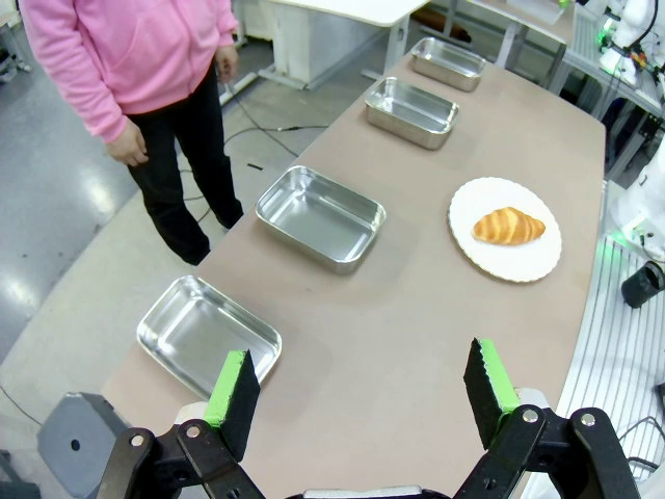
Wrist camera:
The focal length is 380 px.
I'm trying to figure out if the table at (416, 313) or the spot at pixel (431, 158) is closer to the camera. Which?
the table at (416, 313)

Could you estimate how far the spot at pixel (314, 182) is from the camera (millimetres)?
around 623 millimetres

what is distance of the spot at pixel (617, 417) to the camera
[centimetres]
around 58.5 centimetres

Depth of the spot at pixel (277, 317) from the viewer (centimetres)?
around 54.0 centimetres

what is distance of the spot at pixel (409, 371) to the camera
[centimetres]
around 50.6 centimetres

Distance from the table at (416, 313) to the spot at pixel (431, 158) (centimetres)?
around 33.4 centimetres

